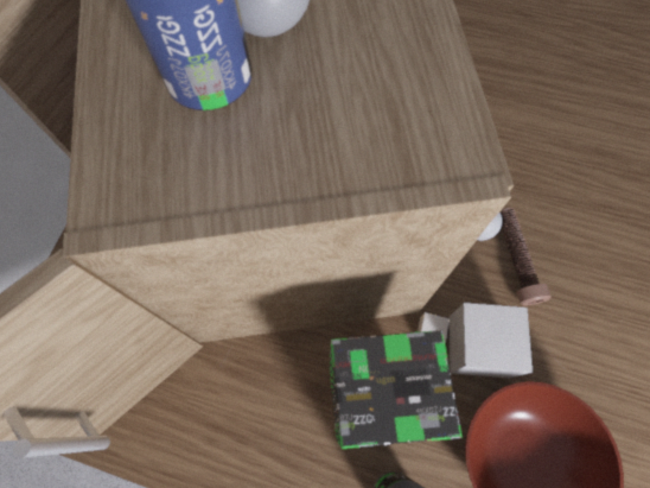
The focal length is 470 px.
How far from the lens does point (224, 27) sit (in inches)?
9.02

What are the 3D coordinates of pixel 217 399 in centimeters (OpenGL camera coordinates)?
(-11.1, -16.0, -47.8)

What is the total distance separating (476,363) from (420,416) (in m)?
0.156

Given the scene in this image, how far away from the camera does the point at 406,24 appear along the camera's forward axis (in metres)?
0.300

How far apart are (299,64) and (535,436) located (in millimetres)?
410

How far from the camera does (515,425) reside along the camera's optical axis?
0.465 metres

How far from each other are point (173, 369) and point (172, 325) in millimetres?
101

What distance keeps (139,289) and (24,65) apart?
0.202 meters

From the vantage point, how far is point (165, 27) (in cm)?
21.5

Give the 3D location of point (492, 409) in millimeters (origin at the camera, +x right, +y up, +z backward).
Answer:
(161, -159, -454)

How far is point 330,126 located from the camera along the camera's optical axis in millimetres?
272

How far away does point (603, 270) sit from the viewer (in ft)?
1.730

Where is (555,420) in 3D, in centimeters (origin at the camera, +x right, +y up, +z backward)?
(22.2, -17.1, -45.7)

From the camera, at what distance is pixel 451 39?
11.62 inches

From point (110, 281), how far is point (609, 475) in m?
0.444

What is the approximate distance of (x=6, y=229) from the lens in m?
0.738

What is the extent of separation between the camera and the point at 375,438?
0.962ft
